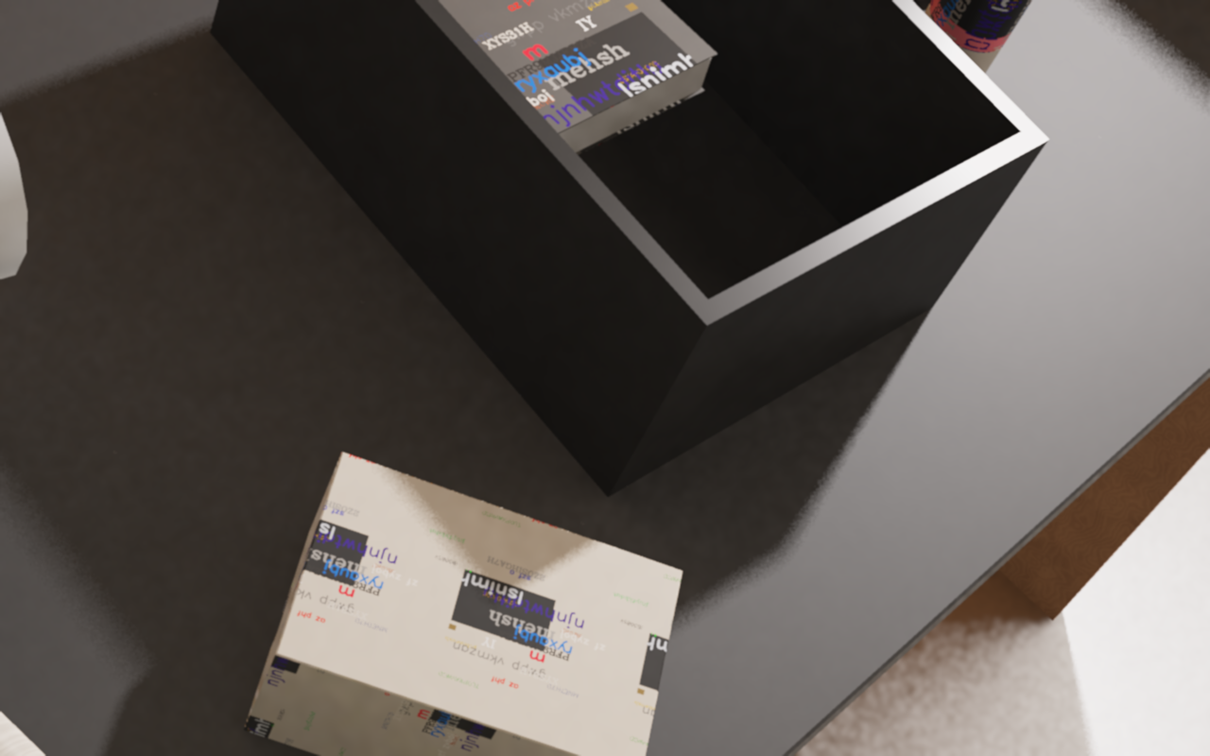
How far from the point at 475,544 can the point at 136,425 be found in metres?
0.214

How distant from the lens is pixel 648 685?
1230 millimetres

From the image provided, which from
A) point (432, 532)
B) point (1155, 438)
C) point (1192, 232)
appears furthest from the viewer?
point (1155, 438)

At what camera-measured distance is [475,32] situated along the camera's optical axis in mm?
1402

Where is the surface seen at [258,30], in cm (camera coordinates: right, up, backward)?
(-21.3, 21.4, -147.1)

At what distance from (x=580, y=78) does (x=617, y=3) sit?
7.3 cm

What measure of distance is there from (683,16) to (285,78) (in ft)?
0.971

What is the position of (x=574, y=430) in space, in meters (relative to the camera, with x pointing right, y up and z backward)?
(-0.018, -0.031, -1.394)

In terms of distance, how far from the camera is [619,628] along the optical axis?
124.5 centimetres

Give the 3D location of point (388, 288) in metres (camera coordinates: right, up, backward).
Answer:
(-0.130, 0.054, -1.436)

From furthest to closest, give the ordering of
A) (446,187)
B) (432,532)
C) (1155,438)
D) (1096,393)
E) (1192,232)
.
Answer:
(1155,438), (1192,232), (1096,393), (446,187), (432,532)

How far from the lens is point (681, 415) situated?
136.7 cm

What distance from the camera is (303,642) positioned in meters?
1.182

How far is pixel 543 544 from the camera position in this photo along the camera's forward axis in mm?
1261

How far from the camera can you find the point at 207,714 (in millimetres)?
1233

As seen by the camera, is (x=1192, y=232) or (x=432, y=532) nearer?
(x=432, y=532)

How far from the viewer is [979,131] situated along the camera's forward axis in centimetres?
146.4

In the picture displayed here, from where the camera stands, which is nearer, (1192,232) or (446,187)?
(446,187)

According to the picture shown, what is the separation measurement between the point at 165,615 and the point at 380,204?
31.3 cm

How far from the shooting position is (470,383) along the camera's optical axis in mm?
1414

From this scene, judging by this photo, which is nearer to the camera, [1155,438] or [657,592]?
[657,592]

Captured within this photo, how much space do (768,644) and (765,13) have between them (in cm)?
43.3

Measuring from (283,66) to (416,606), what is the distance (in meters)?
0.410
